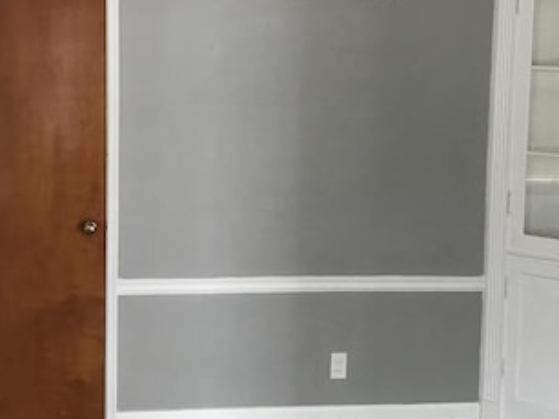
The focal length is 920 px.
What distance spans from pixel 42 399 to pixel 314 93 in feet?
5.79

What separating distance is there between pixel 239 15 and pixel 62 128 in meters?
0.87

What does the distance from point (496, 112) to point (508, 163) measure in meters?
0.23

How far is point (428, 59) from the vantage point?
396cm

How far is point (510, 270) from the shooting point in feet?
13.2

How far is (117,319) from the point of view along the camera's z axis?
4017 mm

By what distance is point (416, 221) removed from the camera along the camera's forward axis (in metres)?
4.08

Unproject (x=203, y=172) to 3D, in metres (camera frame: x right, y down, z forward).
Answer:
(-0.32, -0.16, 3.94)

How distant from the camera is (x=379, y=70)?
155 inches

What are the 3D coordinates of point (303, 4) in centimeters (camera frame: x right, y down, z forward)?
(10, -87, 387)

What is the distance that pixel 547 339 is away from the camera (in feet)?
13.0

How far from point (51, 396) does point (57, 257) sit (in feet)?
2.01

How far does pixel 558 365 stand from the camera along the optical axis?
13.0 feet

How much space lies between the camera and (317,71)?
12.9ft

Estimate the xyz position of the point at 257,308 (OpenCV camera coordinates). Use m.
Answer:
(-0.09, 0.43, 4.07)

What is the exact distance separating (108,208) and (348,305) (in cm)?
113

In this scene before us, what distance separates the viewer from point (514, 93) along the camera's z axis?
12.8 ft

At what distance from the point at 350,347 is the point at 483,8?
1.60 meters
